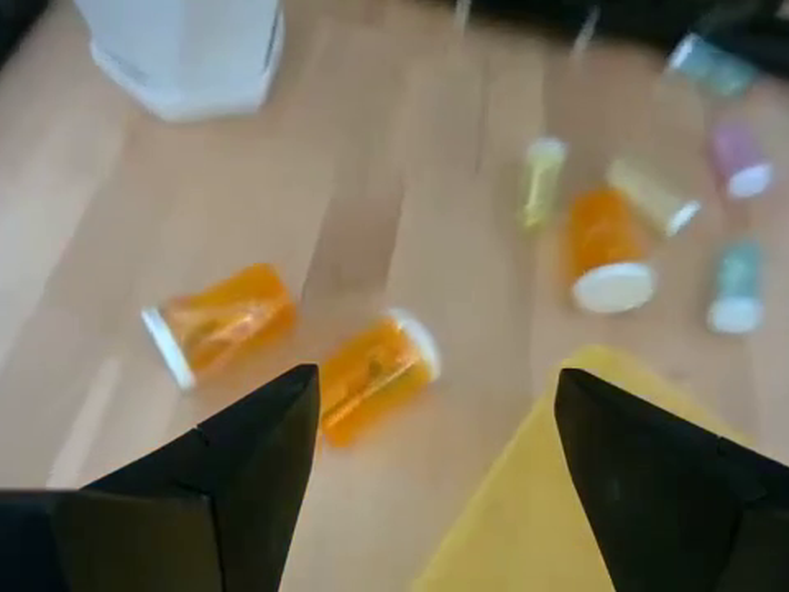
**how far do I still have to push forward to be even with the white cap @ (x=612, y=290)
Report lengths in centimeters.**
~20.1cm

**For alignment with the white cap @ (x=612, y=290), would you move the gripper left or right?**
right

